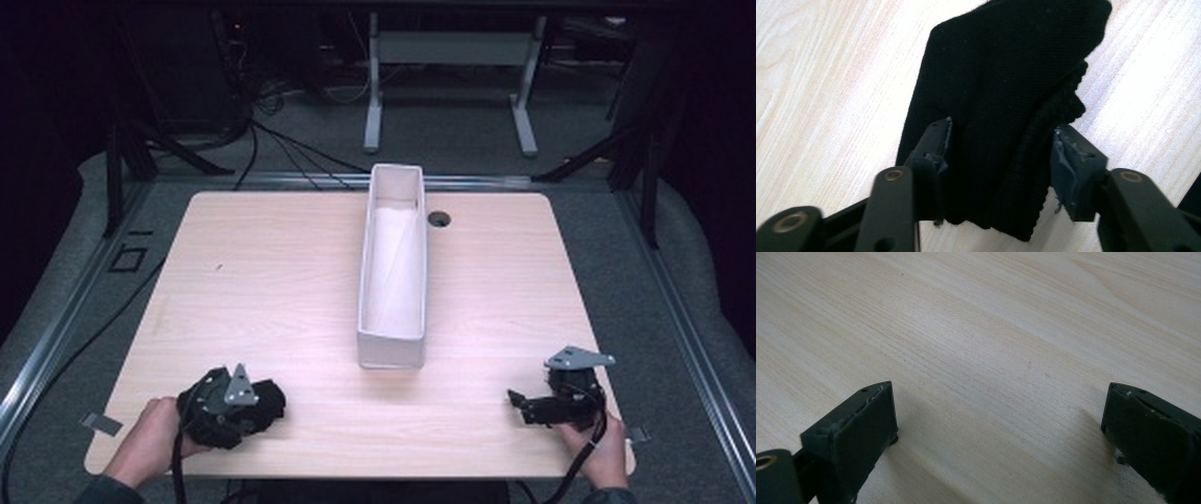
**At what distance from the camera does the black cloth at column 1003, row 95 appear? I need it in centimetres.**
9cm or so.

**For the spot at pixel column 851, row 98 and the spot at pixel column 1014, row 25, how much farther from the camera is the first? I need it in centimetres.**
Roughly 5cm farther from the camera.

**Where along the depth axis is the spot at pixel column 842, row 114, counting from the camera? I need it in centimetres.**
Maybe 14cm.

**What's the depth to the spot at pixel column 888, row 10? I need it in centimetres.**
Approximately 14cm.

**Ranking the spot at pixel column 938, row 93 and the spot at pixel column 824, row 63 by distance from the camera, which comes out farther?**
That's the spot at pixel column 824, row 63.

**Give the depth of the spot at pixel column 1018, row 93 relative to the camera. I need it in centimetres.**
Close to 9cm.

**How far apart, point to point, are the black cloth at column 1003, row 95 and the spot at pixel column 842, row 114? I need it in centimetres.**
Approximately 11cm.

